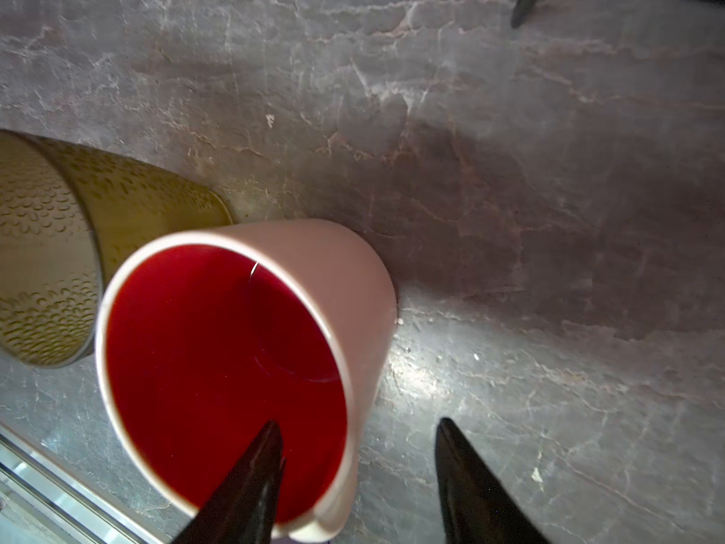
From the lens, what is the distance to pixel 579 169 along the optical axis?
0.403 feet

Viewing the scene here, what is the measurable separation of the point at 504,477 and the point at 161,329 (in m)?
0.168

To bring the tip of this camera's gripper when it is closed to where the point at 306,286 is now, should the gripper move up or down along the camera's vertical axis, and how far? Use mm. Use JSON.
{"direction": "up", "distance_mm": 45}

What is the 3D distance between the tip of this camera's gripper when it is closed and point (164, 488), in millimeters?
61

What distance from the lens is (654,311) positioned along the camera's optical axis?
127mm

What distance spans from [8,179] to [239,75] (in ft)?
0.322

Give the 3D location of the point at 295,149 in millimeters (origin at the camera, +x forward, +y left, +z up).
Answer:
(148, 33, 57)

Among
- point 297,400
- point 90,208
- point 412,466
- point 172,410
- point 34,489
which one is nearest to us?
point 90,208

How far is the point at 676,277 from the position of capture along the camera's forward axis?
123 mm

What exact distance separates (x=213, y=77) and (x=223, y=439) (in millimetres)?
157

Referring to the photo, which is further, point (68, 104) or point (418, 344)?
point (68, 104)

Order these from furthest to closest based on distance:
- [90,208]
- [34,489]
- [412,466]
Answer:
[34,489] > [412,466] > [90,208]

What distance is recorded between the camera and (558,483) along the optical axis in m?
0.150

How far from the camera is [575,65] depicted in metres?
0.116

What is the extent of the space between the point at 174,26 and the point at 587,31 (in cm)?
18.6

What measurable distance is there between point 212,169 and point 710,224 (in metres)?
0.218

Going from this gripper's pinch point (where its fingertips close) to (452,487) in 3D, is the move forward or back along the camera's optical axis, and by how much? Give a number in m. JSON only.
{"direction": "back", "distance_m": 0.023}

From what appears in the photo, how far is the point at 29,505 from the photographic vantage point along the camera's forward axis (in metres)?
0.262

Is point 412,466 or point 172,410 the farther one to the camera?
point 412,466

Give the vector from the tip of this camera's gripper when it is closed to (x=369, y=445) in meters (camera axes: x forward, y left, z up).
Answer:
(0.075, -0.007, -0.041)

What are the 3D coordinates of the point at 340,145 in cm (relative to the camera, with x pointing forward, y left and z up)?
(14.2, 1.1, 5.6)

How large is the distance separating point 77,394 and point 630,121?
35.9 centimetres

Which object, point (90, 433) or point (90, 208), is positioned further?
point (90, 433)

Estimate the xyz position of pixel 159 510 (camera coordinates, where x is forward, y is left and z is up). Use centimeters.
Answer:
(22.6, 15.1, -16.6)

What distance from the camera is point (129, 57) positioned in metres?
0.159

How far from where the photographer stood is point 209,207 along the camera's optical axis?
14.4cm

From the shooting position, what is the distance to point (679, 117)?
11.2cm
